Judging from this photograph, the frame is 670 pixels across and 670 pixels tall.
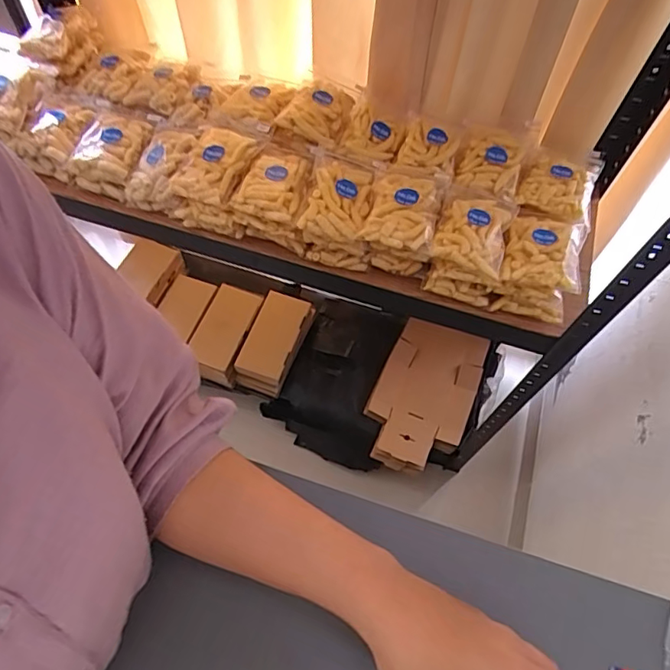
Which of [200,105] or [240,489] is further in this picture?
[200,105]

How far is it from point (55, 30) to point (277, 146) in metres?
0.393

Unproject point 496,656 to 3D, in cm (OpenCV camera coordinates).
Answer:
(8.5, 16.8, 27.4)

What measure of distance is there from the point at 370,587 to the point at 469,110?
3.098 ft

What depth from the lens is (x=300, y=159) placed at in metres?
0.712

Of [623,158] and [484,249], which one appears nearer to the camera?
[484,249]

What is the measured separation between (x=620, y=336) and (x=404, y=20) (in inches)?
27.54

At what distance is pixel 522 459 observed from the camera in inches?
50.35

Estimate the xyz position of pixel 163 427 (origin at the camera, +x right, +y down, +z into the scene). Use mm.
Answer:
(-105, 57, 320)

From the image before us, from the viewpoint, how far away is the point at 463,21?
0.821 meters

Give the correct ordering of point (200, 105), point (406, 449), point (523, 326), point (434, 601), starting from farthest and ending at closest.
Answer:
point (406, 449) > point (200, 105) > point (523, 326) > point (434, 601)

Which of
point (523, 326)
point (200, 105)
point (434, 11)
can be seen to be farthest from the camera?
point (434, 11)

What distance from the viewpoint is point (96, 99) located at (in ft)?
2.611

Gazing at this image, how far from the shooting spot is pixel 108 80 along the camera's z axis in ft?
2.613

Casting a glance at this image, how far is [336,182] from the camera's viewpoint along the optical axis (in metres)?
0.663

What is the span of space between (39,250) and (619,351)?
96.3cm

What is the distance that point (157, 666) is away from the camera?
1.016 ft

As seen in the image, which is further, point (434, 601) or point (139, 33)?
point (139, 33)

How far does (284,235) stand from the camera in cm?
68.6

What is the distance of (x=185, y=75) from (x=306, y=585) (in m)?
0.768

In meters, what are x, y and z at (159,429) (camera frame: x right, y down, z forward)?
(-0.107, 0.058, 0.319)

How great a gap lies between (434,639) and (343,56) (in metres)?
0.810

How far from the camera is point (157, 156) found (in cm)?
70.8
